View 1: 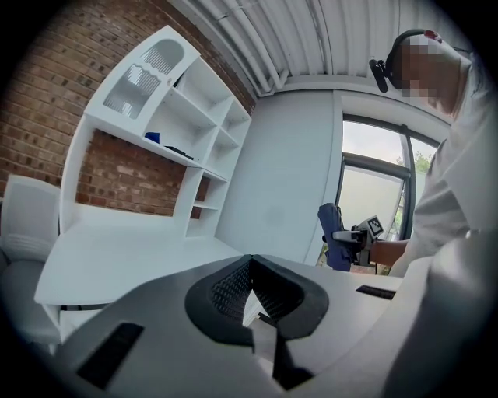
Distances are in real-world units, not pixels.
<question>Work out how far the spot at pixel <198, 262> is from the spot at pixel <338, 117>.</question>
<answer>172.1 centimetres</answer>
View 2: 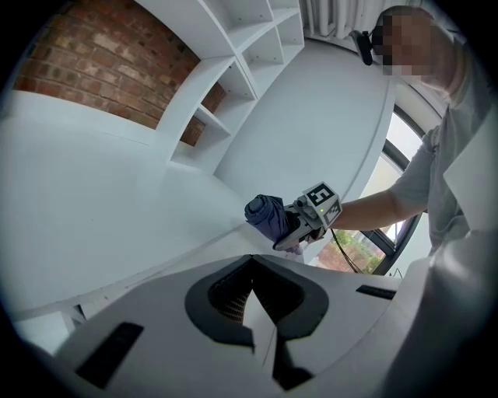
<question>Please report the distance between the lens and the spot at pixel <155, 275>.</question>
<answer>9.7 centimetres</answer>
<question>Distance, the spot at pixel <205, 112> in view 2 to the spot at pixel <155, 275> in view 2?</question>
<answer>51.2 centimetres</answer>
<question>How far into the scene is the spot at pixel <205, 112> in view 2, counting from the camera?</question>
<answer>37.9 centimetres</answer>
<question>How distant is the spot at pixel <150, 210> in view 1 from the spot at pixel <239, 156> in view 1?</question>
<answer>109.9 centimetres</answer>
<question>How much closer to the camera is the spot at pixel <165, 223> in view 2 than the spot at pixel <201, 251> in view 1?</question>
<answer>49.1 centimetres</answer>
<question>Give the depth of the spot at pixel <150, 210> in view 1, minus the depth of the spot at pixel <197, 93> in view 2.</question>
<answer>41.8 centimetres</answer>
